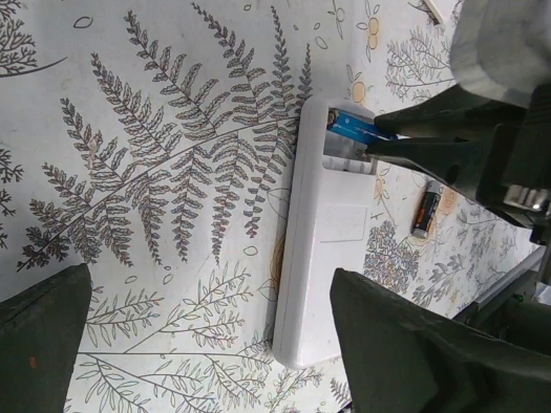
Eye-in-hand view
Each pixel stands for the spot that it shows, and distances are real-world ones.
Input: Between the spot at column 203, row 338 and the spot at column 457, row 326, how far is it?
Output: about 0.12 m
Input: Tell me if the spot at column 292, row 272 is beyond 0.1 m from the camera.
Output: yes
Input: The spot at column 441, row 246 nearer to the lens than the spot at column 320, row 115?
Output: no
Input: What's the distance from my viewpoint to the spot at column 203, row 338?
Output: about 0.19 m
